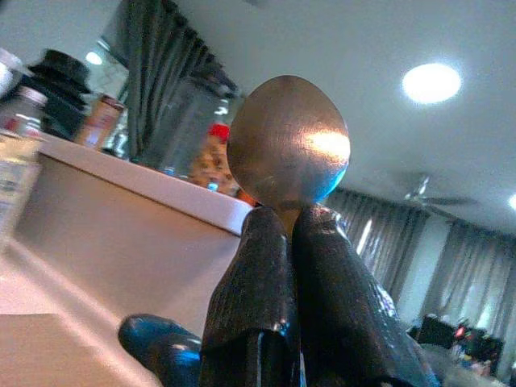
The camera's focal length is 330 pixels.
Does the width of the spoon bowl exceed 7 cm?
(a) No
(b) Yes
(a) No

